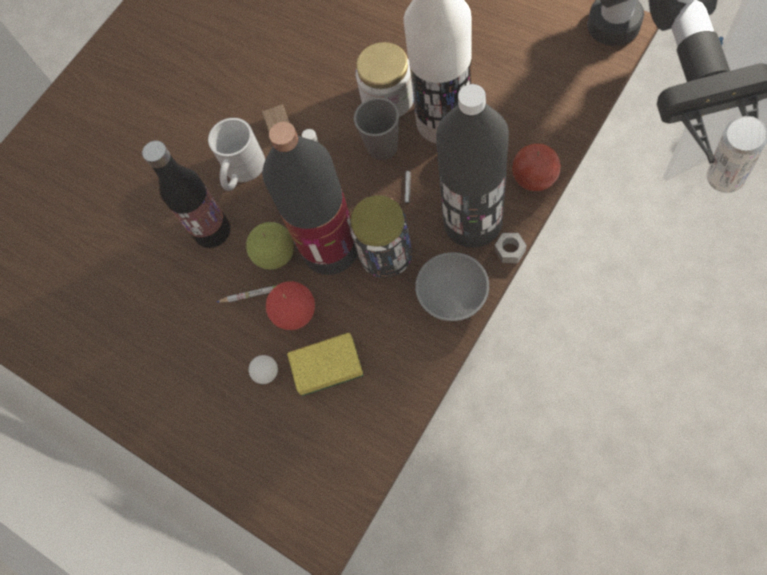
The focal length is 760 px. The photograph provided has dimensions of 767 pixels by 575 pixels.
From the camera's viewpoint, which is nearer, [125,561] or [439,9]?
[125,561]

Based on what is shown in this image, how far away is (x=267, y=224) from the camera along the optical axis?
1.104m

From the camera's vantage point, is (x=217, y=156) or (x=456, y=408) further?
(x=456, y=408)

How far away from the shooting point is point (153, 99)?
1288 mm

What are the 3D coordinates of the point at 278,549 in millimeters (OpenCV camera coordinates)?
(-137, 343, 988)

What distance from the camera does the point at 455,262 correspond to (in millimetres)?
1093

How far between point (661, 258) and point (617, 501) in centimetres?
66.1

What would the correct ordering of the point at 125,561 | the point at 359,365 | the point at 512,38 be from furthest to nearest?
the point at 512,38 > the point at 359,365 > the point at 125,561

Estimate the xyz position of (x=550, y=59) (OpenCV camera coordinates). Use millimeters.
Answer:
(271, -370, 1227)

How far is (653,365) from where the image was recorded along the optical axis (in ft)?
6.360

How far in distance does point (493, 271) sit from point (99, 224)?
62.7 centimetres

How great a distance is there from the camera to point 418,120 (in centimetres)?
117.5

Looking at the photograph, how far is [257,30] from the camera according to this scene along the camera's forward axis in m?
1.318

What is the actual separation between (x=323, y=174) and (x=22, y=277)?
57.7 centimetres

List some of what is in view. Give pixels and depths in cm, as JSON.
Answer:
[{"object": "bottle", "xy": [472, 168], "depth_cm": 91.1}, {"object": "mug", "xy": [232, 142], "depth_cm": 120.9}]

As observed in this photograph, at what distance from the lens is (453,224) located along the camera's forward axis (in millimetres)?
1072

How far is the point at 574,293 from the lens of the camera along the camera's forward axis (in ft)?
6.675

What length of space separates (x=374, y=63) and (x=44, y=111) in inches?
23.38
